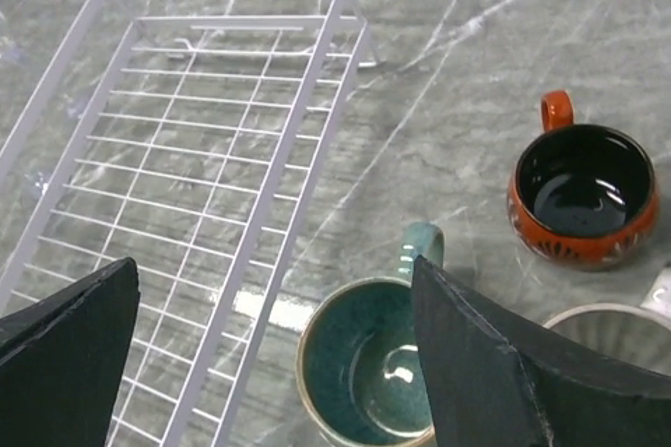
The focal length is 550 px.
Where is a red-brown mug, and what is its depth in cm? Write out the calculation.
Pixel: (583, 192)
Edge pixels: (557, 262), (611, 128)
Span in pixels = √((611 − 557)² + (262 − 128)²) = 144 px
Physical span ≈ 8.4 cm
Depth = focal length × physical span / span in pixels = 550 × 8.4 / 144 = 32.1 cm
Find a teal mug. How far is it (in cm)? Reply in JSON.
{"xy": [371, 376], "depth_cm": 35.8}
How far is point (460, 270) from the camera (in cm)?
37.5
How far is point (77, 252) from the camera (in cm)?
53.1
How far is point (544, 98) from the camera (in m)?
0.346
